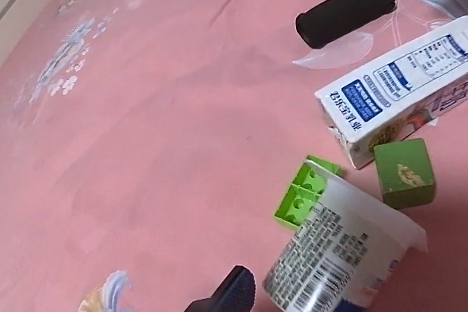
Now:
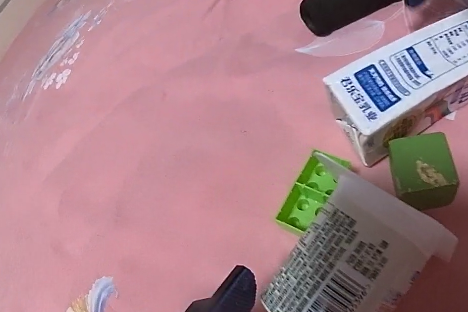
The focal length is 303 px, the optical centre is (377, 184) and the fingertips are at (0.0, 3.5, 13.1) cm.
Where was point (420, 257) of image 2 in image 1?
[397, 248]
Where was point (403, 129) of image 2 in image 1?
[387, 136]
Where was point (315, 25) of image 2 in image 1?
[310, 38]
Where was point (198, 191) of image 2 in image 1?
[205, 192]
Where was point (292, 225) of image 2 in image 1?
[289, 221]
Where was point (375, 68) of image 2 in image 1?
[360, 82]
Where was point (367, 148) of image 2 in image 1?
[354, 153]
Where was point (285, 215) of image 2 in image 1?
[283, 212]
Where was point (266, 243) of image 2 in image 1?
[265, 238]
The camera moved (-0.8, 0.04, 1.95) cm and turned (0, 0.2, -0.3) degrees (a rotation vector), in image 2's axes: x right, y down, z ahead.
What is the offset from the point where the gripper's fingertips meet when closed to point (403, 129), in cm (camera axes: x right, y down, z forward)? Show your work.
Match in image 1: (387, 136)
Lens distortion: small
Without the rotation = (387, 136) rotated by (0, -0.2, 0.3) degrees = (386, 136)
Shift in x = 386 - 403 = -17 px
Pixels from centre = 386 - 377 = 9 px
Depth = (focal length * move right - pixels from centre * move ahead) / shift = (303 * (-0.8) - 9 * 1.95) / (-17) = (-242.4 - 17.55) / (-17) = -259.95 / (-17) = 15.3 cm
Right of the camera = (x - centre x) * depth / focal length = (403 - 377) * 15.3 / 303 = 1.3 cm
Down from the camera = (y - centre y) * depth / focal length = (129 - 184) * 15.3 / 303 = -2.8 cm
From the fingertips = (right, down, depth) - fingertips = (1.3, -2.8, 15.3) - (0.0, 3.5, 13.1) = (1.3, -6.3, 2.2) cm
Would the fingertips close on that exact spot? no
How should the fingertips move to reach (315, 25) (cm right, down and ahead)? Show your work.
Match in image 1: (310, 38)
Lens distortion: too large to triangulate
Depth ≈ 19.4 cm
Right of the camera ≈ -4.5 cm
Down from the camera ≈ -11.5 cm
From the fingertips = (right, down, depth) - fingertips = (-4.5, -11.5, 19.4) - (0.0, 3.5, 13.1) = (-4.5, -15.0, 6.3) cm
Would the fingertips close on that exact spot? no
